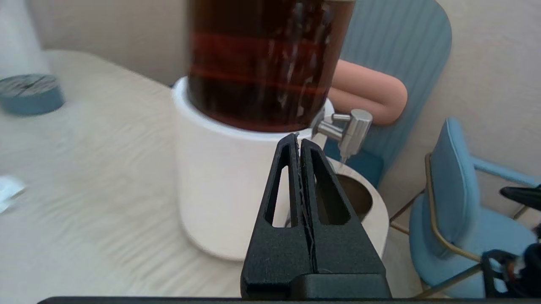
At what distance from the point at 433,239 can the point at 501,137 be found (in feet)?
1.958

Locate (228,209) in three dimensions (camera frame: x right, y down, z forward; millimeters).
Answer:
(-57, 73, 367)

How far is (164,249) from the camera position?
437 millimetres

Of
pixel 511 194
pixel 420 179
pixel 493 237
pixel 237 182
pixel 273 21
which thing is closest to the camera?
pixel 273 21

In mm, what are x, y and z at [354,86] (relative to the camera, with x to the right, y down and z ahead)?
(362, -296, 1188)

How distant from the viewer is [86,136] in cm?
64.2

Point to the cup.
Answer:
(359, 194)

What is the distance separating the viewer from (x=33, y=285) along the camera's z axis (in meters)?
0.369

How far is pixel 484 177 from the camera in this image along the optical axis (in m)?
1.158

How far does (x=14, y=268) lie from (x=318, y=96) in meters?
0.475

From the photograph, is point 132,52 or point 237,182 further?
point 132,52

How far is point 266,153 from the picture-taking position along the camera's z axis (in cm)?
31.1

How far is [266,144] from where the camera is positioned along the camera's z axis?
0.993 feet

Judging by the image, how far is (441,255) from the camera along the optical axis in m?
0.832

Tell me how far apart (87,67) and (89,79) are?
9.5 cm

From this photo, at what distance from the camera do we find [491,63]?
0.999m

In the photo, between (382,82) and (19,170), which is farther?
(382,82)

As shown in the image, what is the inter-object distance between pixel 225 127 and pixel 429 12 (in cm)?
104.4

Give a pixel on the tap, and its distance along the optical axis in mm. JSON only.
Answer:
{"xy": [353, 130], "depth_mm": 323}
